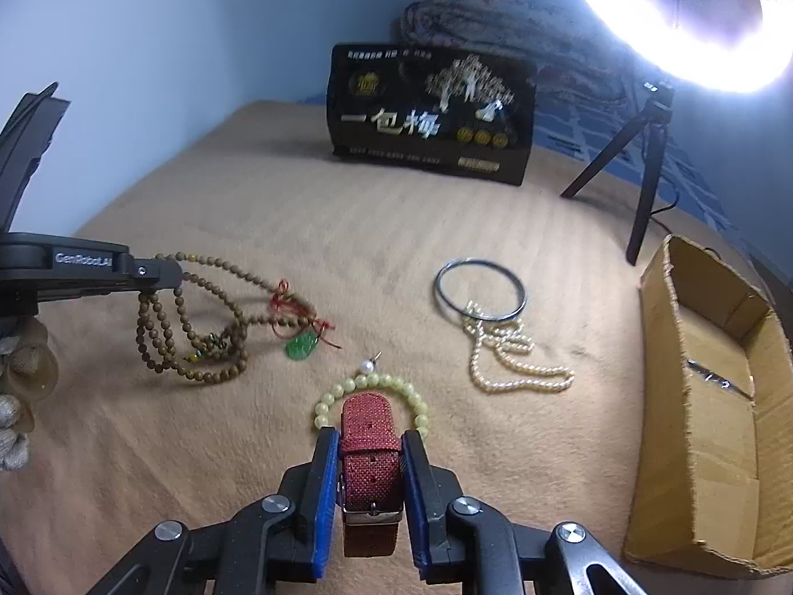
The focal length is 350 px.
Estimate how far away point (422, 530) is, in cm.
7.3
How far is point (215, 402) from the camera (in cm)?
21.1
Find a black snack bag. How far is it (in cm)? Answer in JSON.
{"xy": [452, 111], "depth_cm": 31.9}
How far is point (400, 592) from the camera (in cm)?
14.4
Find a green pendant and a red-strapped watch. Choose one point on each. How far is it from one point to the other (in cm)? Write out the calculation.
Green pendant: at (302, 343), depth ≈ 23.4 cm
Red-strapped watch: at (369, 444), depth ≈ 10.8 cm
Offset in the image plane ≈ 5.4 cm
Depth offset = 23.4 - 10.8 = 12.6 cm
Total distance = √(offset in the image plane² + depth offset²) = √(5.4² + 12.6²) = 13.7 cm
